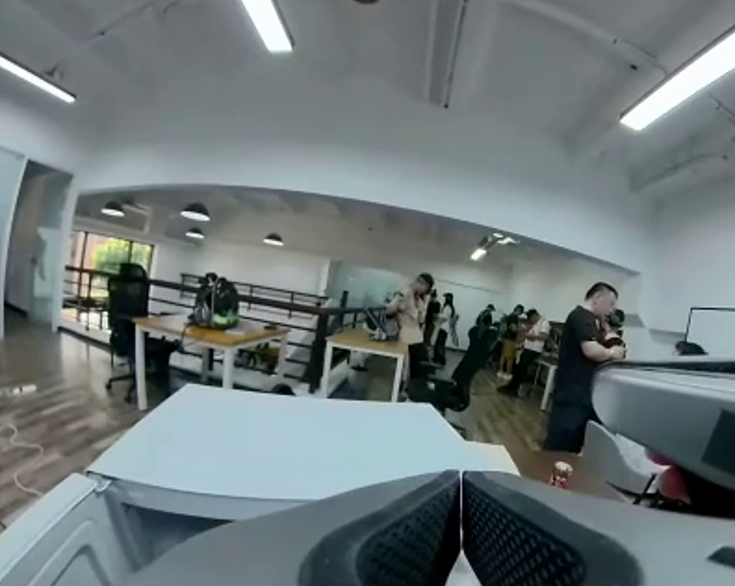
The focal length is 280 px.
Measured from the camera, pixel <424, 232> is 4.82 meters away.
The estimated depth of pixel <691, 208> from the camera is 1.66 meters.
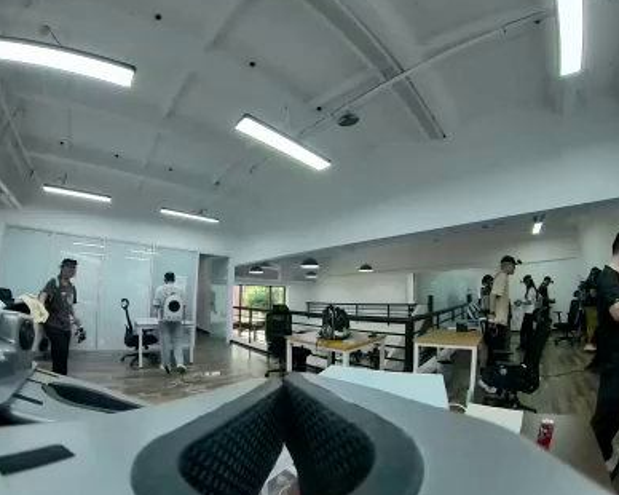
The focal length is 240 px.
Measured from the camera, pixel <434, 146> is 2.96 meters away.
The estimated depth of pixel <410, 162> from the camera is 3.17 meters.
